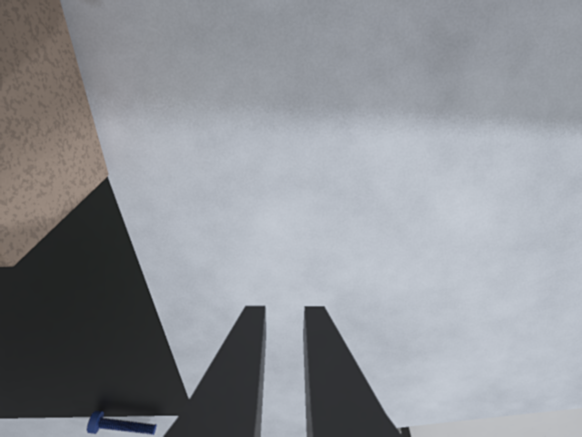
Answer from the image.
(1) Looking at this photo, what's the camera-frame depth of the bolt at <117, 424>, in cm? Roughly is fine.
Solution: 28 cm.
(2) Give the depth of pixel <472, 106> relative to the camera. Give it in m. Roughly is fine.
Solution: 0.16 m.
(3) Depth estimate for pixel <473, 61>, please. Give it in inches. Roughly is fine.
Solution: 6 in.
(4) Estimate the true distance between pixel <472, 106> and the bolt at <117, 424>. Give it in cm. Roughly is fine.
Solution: 32 cm.
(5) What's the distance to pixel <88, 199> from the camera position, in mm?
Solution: 183 mm.
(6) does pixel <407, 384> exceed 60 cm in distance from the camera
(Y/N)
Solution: N.
